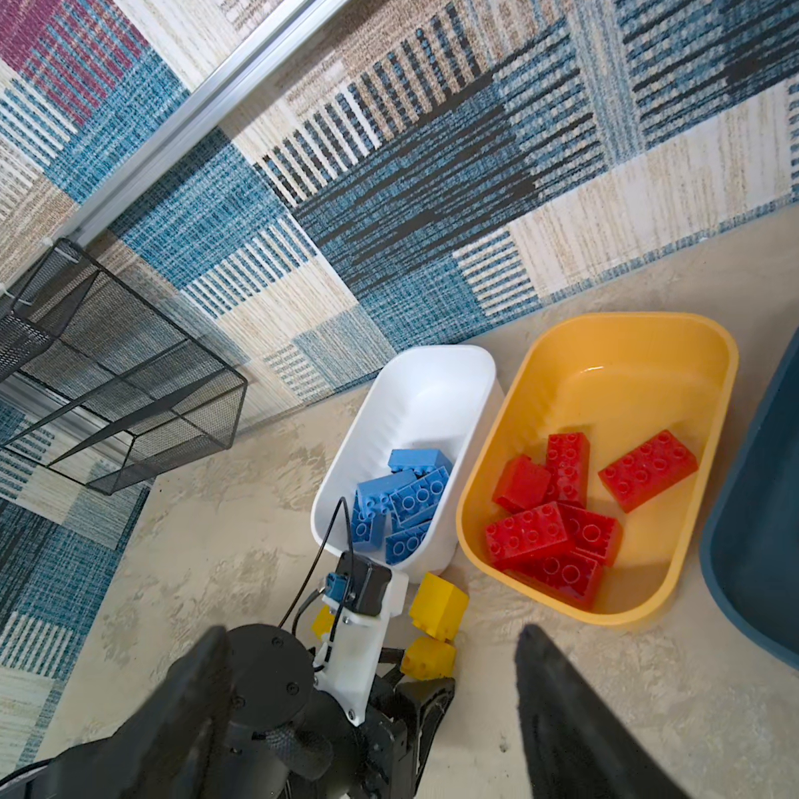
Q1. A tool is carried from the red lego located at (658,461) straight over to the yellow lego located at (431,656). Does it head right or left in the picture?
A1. Left.

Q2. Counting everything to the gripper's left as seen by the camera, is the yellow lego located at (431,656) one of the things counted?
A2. No.

